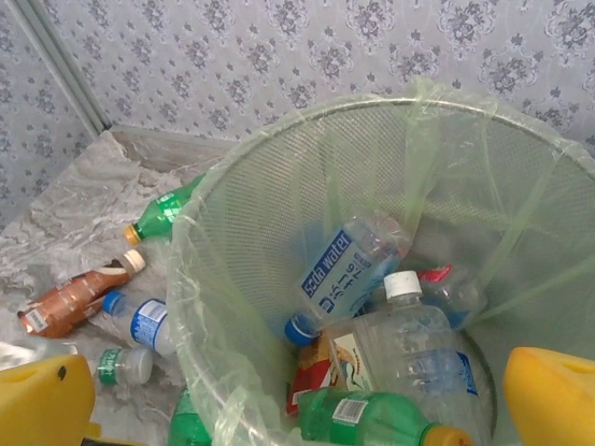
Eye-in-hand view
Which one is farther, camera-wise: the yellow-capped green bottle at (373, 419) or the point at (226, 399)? Farther: the yellow-capped green bottle at (373, 419)
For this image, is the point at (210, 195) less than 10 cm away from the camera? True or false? False
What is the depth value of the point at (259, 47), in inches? Its depth is about 24.5 in.
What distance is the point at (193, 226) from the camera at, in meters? About 0.268 m from the camera.
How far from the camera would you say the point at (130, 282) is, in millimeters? Estimated at 603 mm.
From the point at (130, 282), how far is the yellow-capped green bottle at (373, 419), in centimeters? Around 42.8 cm, point to point.
